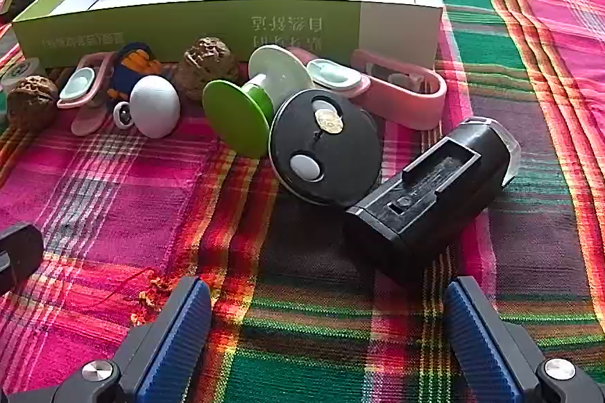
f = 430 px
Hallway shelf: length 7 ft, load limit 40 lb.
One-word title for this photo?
Clutter
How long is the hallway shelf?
7 ft
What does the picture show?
Walnuts, a round black disc, a black device and other small items lie on a colourful plaid cloth in front of a box, with gripper fingers at the bottom.
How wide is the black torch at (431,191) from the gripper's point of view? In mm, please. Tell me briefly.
Approximately 26 mm.
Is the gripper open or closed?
Open
